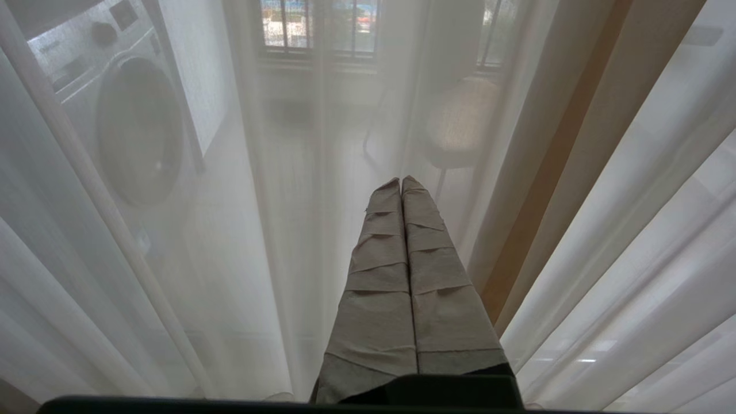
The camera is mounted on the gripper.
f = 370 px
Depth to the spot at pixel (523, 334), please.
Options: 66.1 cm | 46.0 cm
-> 66.1 cm
